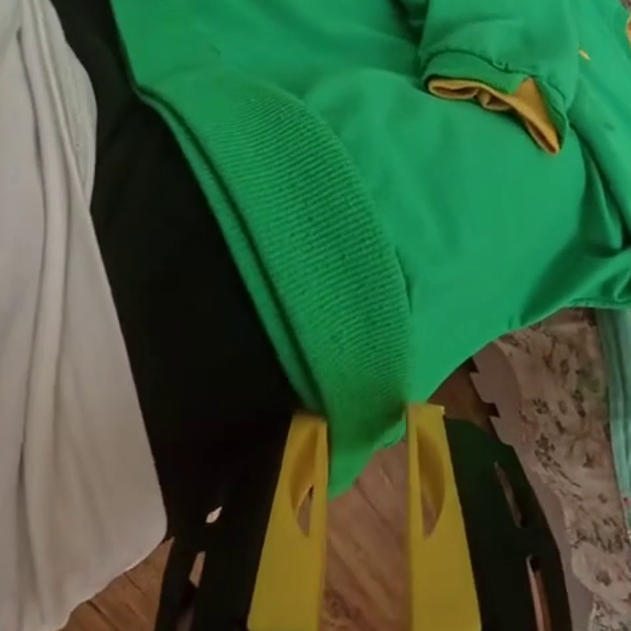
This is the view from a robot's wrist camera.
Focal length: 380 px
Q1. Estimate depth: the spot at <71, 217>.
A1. Roughly 0.095 m.

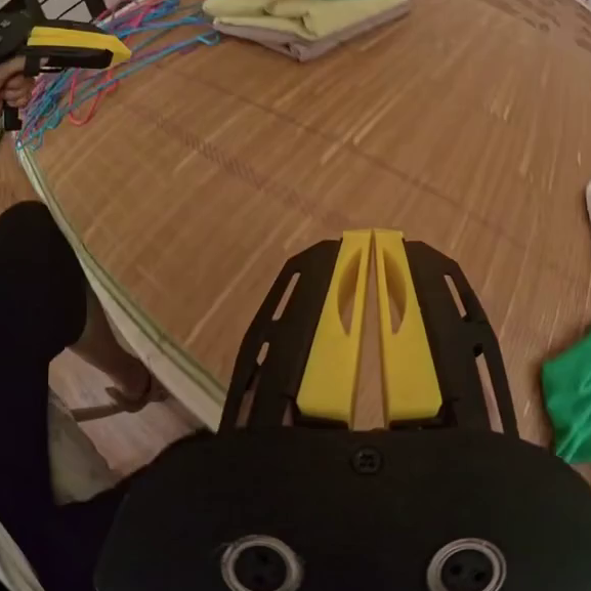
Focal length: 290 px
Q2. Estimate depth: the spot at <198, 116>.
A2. Roughly 0.309 m.

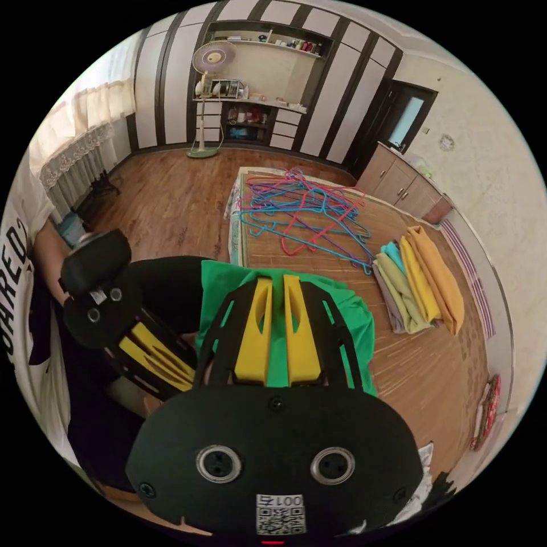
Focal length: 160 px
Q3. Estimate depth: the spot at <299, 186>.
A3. Roughly 0.555 m.

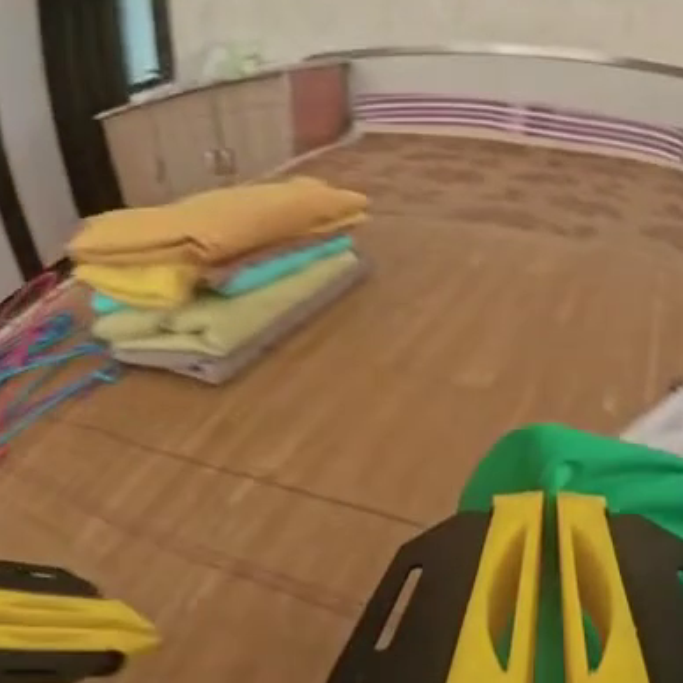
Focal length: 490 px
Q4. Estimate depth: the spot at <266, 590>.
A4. Roughly 0.347 m.

